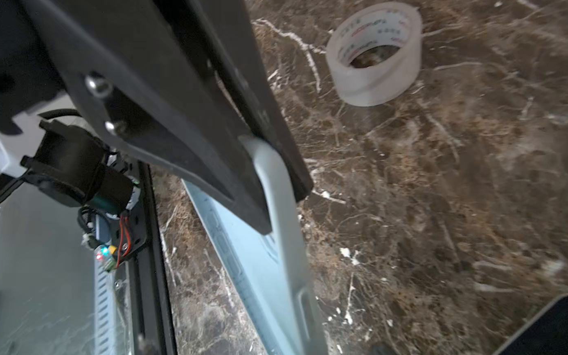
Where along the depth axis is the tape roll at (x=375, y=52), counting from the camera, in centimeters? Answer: 36.8 cm
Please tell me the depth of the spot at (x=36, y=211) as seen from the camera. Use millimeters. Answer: 554 mm
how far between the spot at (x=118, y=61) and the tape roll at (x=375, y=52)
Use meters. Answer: 0.362 m
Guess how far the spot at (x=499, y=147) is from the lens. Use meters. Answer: 0.263 m
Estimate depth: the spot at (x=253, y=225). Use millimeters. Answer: 92 mm
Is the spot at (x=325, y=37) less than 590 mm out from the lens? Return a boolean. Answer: true
